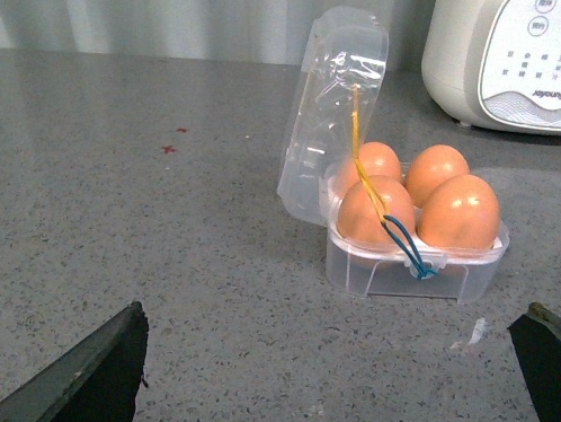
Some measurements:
- What is the depth separation between the surface at (548, 412) and the box seen at (403, 275), the farther of the two?
- around 152mm
- The surface at (170, 219) or the surface at (267, 151): which one is nearer the camera?
- the surface at (170, 219)
- When you look at this picture and think about how far things are from the camera, which would you say is nearer, the surface at (454, 214) or the surface at (128, 160)?
- the surface at (454, 214)
